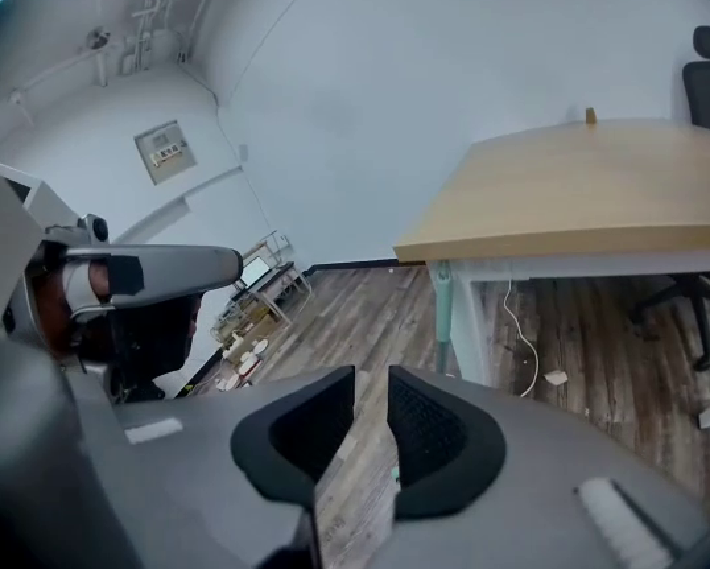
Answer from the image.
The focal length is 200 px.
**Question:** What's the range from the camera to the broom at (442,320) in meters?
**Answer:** around 0.24 m

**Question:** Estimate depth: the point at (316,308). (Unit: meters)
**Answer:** around 1.78 m

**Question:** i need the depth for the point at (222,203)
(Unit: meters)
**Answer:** around 1.77 m

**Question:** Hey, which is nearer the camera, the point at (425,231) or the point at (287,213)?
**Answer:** the point at (425,231)

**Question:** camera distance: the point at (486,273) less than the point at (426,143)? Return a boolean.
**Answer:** true

